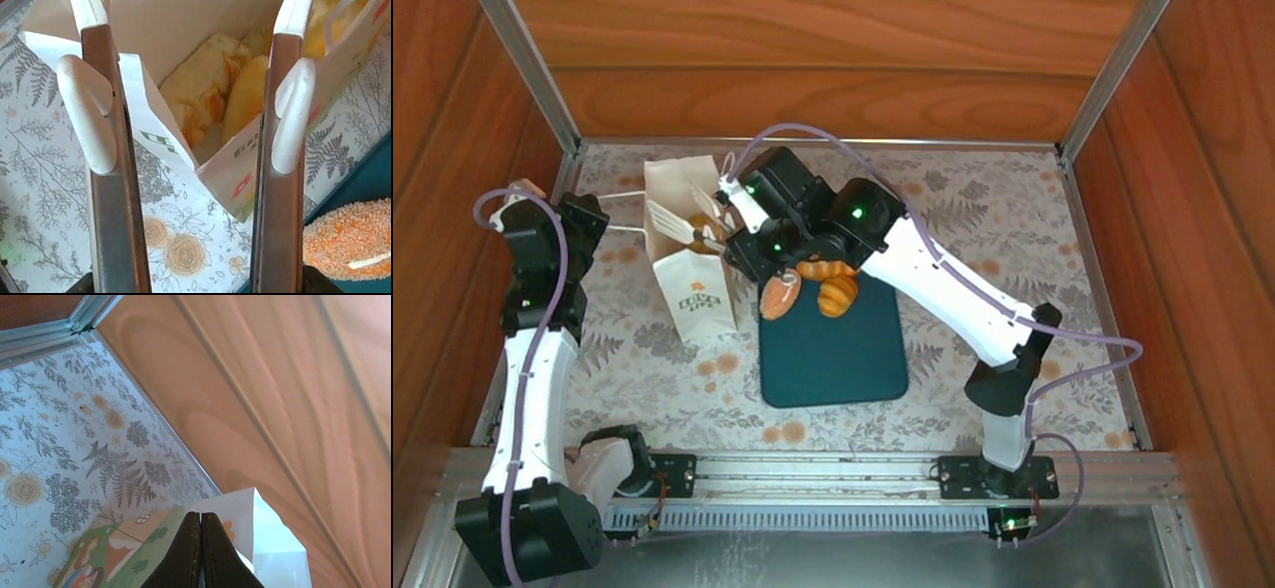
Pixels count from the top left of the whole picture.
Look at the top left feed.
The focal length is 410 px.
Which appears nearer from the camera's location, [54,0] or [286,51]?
[286,51]

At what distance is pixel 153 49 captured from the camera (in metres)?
0.288

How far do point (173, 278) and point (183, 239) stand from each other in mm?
38

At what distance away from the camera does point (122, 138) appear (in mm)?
80

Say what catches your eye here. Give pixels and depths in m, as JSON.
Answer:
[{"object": "crumbed orange roll", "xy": [367, 237], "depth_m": 0.318}]

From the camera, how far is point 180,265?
1.299 ft

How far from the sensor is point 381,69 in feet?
1.340

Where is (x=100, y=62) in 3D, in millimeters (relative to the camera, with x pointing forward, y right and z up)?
(85, -20, 17)

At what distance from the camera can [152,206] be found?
1.368ft

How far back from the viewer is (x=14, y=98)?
484 mm

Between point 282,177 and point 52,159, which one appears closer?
point 282,177

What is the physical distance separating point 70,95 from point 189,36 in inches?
10.15

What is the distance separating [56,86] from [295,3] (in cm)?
42.4

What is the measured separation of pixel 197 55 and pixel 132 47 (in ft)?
0.274

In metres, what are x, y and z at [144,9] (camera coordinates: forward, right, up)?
(0.248, -0.032, 0.084)

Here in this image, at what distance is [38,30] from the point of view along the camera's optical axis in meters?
0.175

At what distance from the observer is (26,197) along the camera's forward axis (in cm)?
44.7

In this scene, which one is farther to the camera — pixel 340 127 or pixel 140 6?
pixel 340 127
